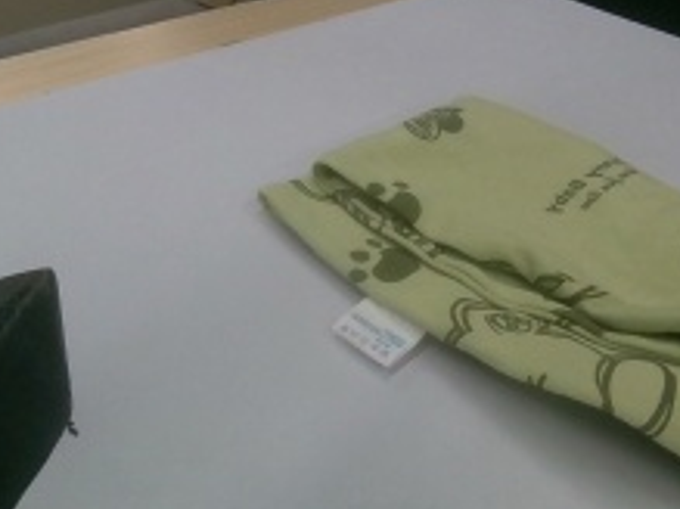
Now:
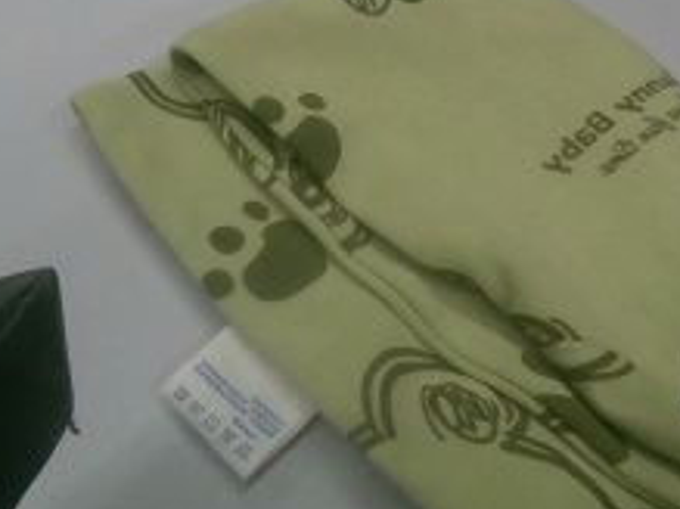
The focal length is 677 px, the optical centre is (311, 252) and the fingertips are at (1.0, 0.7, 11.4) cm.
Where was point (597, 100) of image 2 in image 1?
[574, 173]
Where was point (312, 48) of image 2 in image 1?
[396, 159]
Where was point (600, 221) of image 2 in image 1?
[583, 232]
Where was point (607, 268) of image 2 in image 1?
[589, 254]
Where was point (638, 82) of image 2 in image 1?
[598, 162]
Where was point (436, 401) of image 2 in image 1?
[494, 319]
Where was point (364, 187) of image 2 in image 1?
[438, 226]
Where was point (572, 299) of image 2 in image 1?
[571, 266]
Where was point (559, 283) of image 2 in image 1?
[562, 260]
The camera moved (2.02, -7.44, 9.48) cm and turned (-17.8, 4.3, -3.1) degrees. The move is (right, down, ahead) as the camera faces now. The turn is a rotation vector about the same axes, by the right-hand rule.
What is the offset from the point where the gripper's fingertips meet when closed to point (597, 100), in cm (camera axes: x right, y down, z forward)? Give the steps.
Same point in image 1: (574, 173)
Lens distortion: small
Without the rotation = (574, 173) rotated by (17.8, -4.3, 3.1) degrees = (546, -36)
Disparity in y = -36 - 100 = -136 px
Pixels from centre = -36 - 252 = -288 px
Depth = (focal length * move down - pixels from centre * move ahead) / disparity = (677 * (-7.44) - (-288) * 9.48) / (-136) = (-5036.88 - (-2730.24)) / (-136) = -2306.64 / (-136) = 17.0 cm
Right of the camera = (x - centre x) * depth / focal length = (597 - 311) * 17.0 / 677 = 7.2 cm
Down from the camera = (y - centre y) * depth / focal length = (100 - 252) * 17.0 / 677 = -3.8 cm
From the fingertips = (right, down, depth) - fingertips = (7.2, -3.8, 17.0) - (1.0, 0.7, 11.4) = (6.2, -4.5, 5.6) cm
If I closed now, would that point be between the fingertips? no
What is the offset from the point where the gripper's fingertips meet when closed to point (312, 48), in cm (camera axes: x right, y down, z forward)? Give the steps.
Same point in image 1: (396, 159)
Lens distortion: small
Without the rotation = (396, 159) rotated by (17.8, -4.3, 3.1) degrees = (362, -67)
Disparity in y = -67 - 48 = -115 px
Pixels from centre = -67 - 252 = -319 px
Depth = (focal length * move down - pixels from centre * move ahead) / disparity = (677 * (-7.44) - (-319) * 9.48) / (-115) = (-5036.88 - (-3024.12)) / (-115) = -2012.76 / (-115) = 17.5 cm
Right of the camera = (x - centre x) * depth / focal length = (312 - 311) * 17.5 / 677 = 0.0 cm
Down from the camera = (y - centre y) * depth / focal length = (48 - 252) * 17.5 / 677 = -5.3 cm
From the fingertips = (right, down, depth) - fingertips = (0.0, -5.3, 17.5) - (1.0, 0.7, 11.4) = (-1.0, -6.0, 6.1) cm
If I closed now, would that point be between the fingertips? no
